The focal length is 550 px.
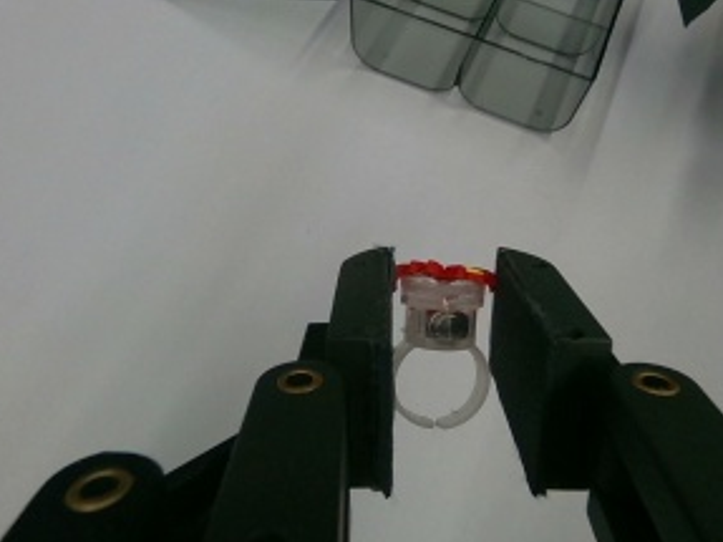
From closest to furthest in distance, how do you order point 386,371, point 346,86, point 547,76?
1. point 386,371
2. point 547,76
3. point 346,86

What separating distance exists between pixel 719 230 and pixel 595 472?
0.24 m

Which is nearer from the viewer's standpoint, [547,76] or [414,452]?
[414,452]

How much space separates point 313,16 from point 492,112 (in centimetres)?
11.8

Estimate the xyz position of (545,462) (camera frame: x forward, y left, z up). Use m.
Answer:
(0.078, -0.027, -0.028)

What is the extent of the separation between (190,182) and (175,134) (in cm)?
3.0

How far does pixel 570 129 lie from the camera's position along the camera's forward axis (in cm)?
28.5

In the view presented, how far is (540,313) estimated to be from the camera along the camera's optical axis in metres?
0.08

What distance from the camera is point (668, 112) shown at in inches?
11.45

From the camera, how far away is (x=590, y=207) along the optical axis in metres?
0.27

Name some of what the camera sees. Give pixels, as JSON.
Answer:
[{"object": "little clear plastic ring", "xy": [442, 341]}]

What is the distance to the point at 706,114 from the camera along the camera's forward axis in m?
0.29

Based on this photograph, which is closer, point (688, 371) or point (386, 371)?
point (386, 371)

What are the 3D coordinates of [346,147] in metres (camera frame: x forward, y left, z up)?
(0.277, 0.007, 0.063)

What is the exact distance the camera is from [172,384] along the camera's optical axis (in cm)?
22.8

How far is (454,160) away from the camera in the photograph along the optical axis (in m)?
0.28

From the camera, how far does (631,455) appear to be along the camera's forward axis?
6.2 cm

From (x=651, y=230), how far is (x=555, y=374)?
0.729 feet
